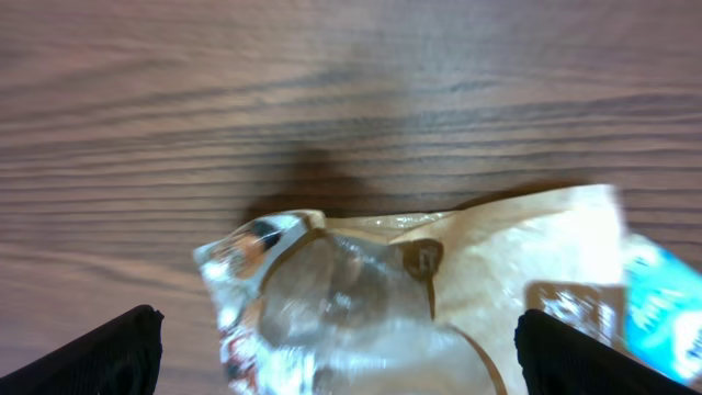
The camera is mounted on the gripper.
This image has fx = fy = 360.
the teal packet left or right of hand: right
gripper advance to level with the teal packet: 0.06 meters
